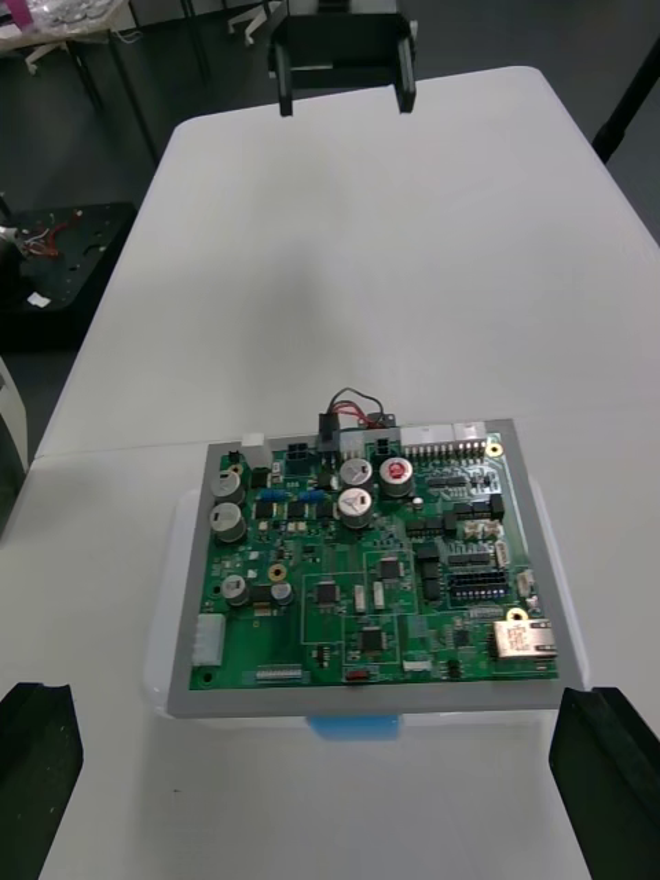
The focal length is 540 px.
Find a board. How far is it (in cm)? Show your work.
Location: (436, 579)
Opposite edges: (206, 562), (526, 555)
Apparent size = √((526 − 206)² + (562 − 555)²) = 320 px
Real size ≈ 16.9 cm
Distance from the camera = focal length × real size / apparent size = 540 × 16.9 / 320 = 28.5 cm
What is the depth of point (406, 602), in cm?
26.9
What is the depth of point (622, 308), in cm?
58.4
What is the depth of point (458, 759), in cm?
34.9
